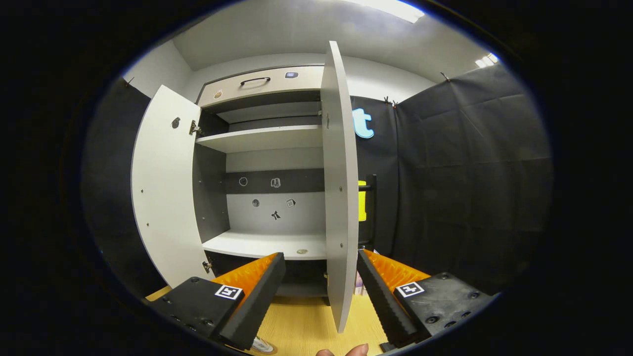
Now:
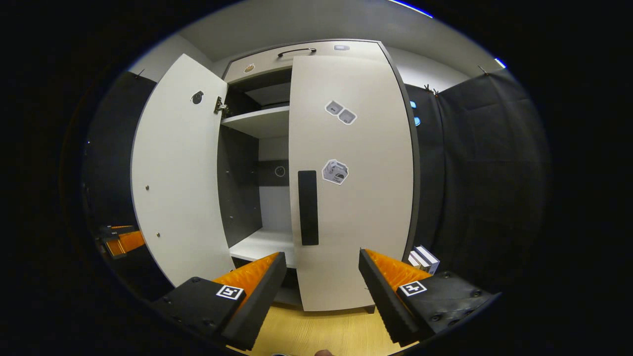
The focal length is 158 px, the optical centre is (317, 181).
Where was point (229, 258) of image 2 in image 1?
[202, 251]
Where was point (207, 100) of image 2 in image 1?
[183, 124]
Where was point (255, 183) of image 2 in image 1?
[223, 191]
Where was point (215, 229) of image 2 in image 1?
[191, 228]
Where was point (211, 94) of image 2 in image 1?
[187, 119]
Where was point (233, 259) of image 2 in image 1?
[205, 252]
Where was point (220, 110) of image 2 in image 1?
[195, 131]
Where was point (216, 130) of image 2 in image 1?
[191, 148]
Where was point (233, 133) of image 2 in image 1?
[204, 150]
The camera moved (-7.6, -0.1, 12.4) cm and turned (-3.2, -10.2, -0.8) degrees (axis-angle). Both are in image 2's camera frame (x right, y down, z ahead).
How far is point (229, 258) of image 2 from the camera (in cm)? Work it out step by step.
In image 1: (202, 251)
Lens distortion: too large to triangulate
Estimated depth ≈ 37.3 cm
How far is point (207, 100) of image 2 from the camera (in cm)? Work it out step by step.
In image 1: (183, 124)
Lens distortion: too large to triangulate
Estimated depth ≈ 28.4 cm
